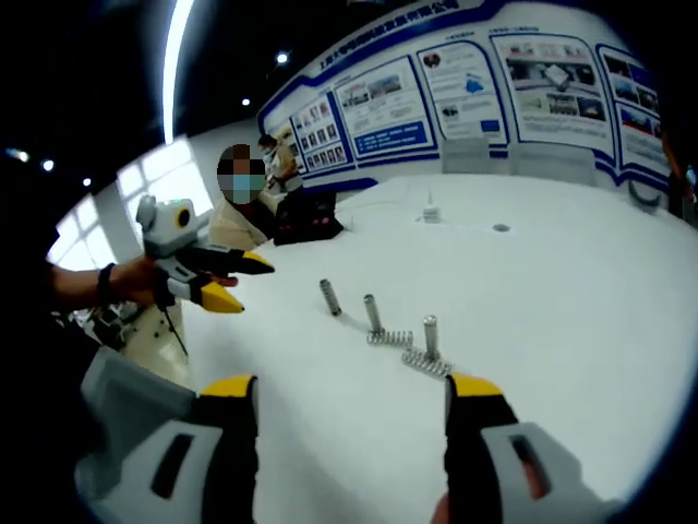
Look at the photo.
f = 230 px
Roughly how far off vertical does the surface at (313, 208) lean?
36 degrees
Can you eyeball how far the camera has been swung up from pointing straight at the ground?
64 degrees
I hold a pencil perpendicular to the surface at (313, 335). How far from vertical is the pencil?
0 degrees
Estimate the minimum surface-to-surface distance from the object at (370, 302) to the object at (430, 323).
6.8 centimeters
